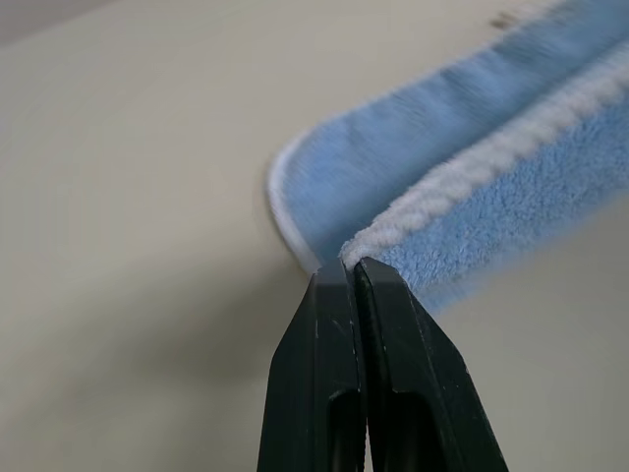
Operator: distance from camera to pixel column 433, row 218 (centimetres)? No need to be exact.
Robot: I'd say 12 centimetres.
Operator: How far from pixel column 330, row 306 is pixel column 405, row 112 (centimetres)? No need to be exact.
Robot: Somewhere around 19 centimetres.
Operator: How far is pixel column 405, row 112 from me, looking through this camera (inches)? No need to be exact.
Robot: I'd estimate 9 inches.
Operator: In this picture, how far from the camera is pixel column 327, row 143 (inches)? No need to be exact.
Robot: Estimated at 9 inches.
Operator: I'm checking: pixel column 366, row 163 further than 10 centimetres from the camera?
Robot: yes
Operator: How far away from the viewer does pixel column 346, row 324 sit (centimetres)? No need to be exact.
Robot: Approximately 7 centimetres.
